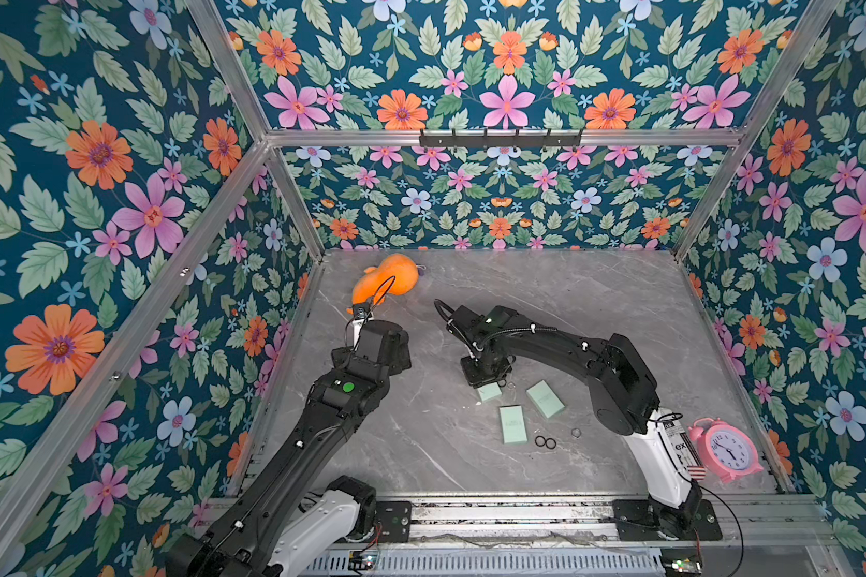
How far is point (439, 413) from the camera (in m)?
0.904
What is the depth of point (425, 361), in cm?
98.5
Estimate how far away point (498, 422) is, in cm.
87.5
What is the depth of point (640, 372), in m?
0.574
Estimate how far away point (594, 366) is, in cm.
55.1
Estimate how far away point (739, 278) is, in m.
1.003
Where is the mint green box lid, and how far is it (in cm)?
(513, 426), 85.6 cm
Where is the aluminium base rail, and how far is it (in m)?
(566, 525), 0.753 m
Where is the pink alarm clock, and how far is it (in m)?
(727, 450), 0.816 m
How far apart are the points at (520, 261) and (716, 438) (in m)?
0.682
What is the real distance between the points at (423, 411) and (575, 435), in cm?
35.8
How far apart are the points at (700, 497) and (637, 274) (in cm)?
65.7
